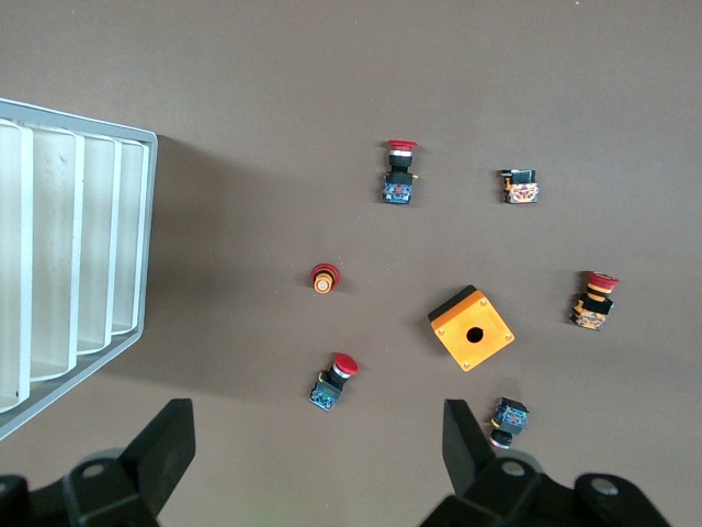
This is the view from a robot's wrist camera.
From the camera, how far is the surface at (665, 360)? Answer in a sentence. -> The picture puts the surface at (665, 360) at a depth of 61.0 cm.
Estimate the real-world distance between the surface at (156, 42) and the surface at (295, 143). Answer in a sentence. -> The actual distance between the surface at (156, 42) and the surface at (295, 143) is close to 21.2 cm.
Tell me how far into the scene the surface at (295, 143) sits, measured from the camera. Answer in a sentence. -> The distance from the camera to the surface at (295, 143) is 55.2 cm.
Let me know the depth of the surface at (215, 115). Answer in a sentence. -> The picture puts the surface at (215, 115) at a depth of 54.6 cm.
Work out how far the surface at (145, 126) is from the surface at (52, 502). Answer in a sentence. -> The real-world distance between the surface at (145, 126) and the surface at (52, 502) is approximately 54.7 cm.
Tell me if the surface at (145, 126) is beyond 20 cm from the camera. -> Yes
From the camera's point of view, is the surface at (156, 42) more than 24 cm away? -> Yes
